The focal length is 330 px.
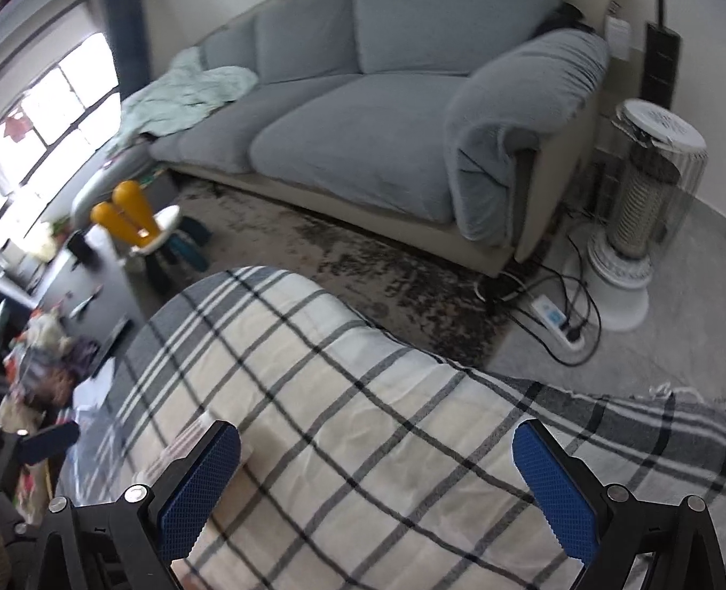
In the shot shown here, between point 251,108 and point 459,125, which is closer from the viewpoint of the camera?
point 459,125

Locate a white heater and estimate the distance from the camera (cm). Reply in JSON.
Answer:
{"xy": [644, 213], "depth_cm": 47.8}

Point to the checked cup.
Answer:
[188, 443]

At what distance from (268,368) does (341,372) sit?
0.239 ft

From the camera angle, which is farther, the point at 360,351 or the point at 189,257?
the point at 189,257

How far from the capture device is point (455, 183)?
18.69 inches

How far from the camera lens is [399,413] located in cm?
23.3

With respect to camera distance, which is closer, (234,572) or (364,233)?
(234,572)

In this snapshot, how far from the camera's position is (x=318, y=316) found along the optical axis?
305 mm

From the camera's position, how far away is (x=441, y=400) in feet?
0.755

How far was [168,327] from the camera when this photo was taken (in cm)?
35.9

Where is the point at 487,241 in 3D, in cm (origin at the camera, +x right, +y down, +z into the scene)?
(21.9, -9.9, 54.8)

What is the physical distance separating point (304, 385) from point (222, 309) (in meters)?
0.147

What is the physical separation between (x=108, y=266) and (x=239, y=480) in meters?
0.904

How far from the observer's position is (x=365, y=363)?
265mm

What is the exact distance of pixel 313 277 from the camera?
1.021 metres

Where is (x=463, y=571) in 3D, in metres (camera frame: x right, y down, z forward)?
(0.065, 0.181, 0.152)

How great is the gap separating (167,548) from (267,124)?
46.23 inches

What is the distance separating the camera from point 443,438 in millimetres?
213
